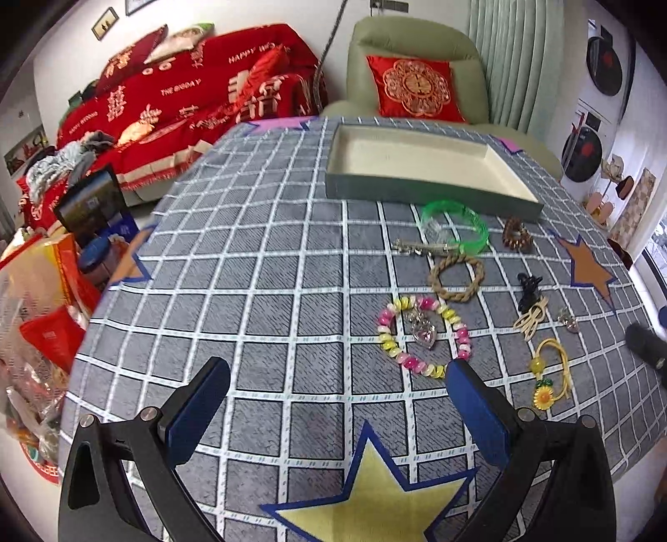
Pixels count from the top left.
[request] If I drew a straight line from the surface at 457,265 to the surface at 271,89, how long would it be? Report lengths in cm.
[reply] About 92.9 cm.
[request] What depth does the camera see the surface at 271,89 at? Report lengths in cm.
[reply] About 71.9 cm.
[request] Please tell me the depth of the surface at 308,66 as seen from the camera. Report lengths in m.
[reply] About 1.084 m.
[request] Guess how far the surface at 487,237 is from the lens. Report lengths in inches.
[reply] About 9.4 in.
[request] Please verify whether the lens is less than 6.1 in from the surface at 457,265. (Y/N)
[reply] N.
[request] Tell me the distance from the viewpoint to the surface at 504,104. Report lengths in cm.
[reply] About 89.2 cm.
